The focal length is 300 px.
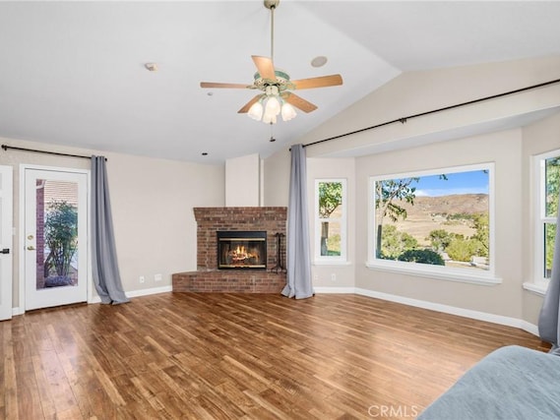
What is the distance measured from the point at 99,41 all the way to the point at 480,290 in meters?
5.09

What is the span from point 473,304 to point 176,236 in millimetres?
4952

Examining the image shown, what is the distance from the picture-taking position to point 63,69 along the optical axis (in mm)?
2926

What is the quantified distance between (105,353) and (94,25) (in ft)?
9.86

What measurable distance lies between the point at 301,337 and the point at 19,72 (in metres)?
3.95

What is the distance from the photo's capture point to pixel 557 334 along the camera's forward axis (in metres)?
2.84

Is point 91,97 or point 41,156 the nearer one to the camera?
point 91,97

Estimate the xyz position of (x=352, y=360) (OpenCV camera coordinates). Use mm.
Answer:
(680, 1407, 2813)

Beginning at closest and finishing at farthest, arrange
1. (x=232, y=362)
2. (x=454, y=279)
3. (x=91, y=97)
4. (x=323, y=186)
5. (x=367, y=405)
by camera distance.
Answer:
(x=367, y=405)
(x=232, y=362)
(x=91, y=97)
(x=454, y=279)
(x=323, y=186)

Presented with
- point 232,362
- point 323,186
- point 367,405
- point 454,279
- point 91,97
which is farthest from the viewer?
point 323,186

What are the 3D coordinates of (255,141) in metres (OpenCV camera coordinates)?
(-0.44, -1.23, 5.33)

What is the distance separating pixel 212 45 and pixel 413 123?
8.84ft

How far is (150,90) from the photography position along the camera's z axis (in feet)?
11.5

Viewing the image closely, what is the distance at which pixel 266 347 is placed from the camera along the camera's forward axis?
10.1 ft

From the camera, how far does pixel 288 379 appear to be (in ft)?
8.16

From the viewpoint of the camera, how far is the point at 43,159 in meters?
4.42

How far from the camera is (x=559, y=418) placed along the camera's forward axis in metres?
1.09

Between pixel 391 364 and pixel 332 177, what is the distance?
331 cm

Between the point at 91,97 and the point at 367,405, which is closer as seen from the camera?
the point at 367,405

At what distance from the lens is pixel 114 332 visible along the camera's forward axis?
3.50 meters

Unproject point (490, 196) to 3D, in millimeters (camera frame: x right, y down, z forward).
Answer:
(2741, -180, 3945)

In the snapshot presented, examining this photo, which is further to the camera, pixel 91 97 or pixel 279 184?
pixel 279 184

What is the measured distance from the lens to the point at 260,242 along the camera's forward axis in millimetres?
5925
